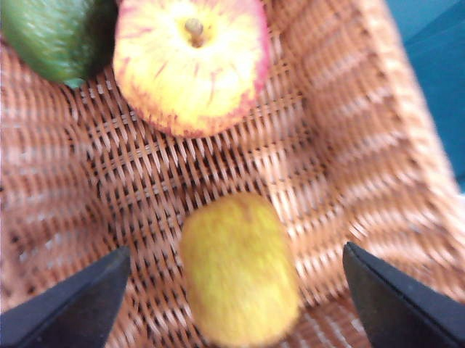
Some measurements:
Input: A person facing toward the camera: which side of the green fruit at column 54, row 37 is the red-yellow apple on for them, right or left?
Output: left
Input: If I nudge the green fruit at column 54, row 37 away from the yellow-brown fruit, which way does it travel in the photo, left or right?
Output: left
Input: Sweeping upward from the bottom border of the picture, would the green fruit at column 54, row 37 be reached before the yellow-brown fruit?
Output: no
